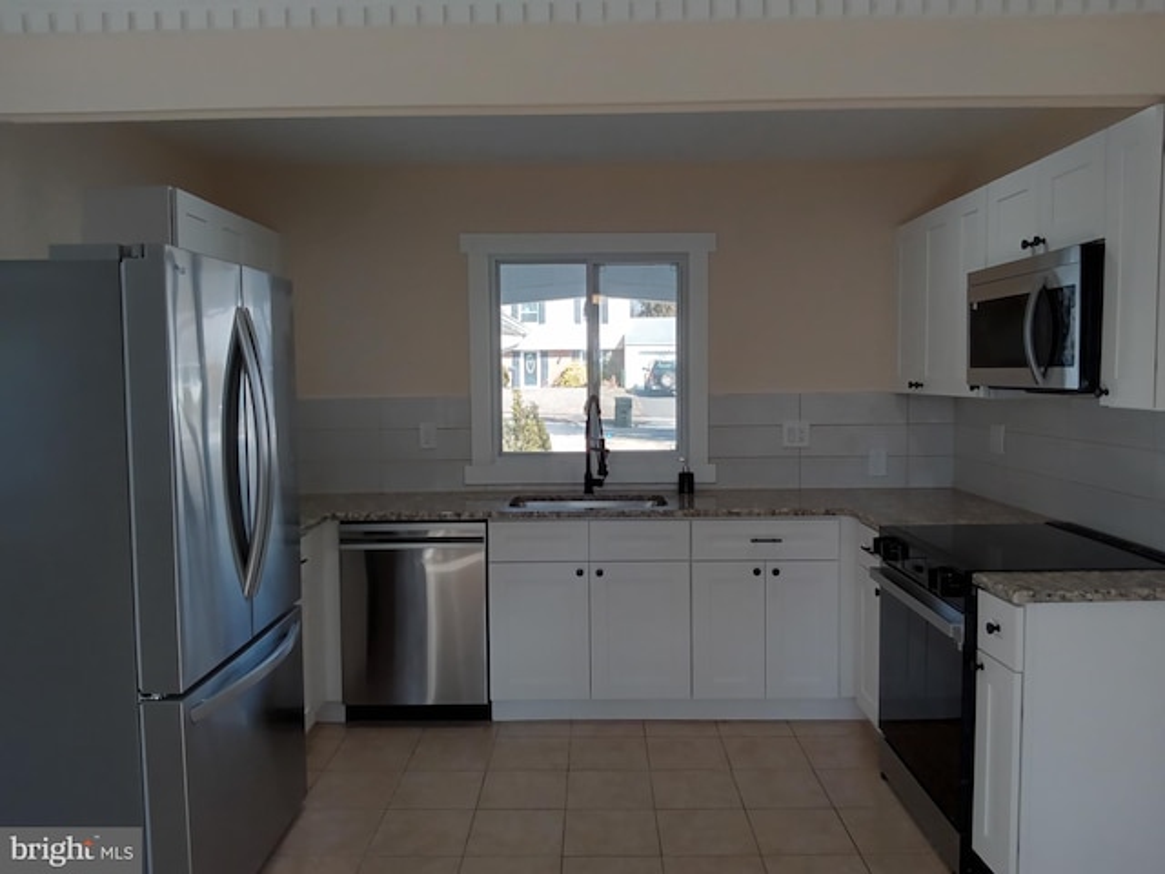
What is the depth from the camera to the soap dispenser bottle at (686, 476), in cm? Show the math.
Edge pixels: (684, 461), (684, 495)
Actual size across the view ≈ 16.2 cm
Size in the image = 495 - 461 = 34 px
Focal length ≈ 870 px
Depth = focal length · actual size / size in the image = 870 · 16.2 / 34 = 414.5 cm
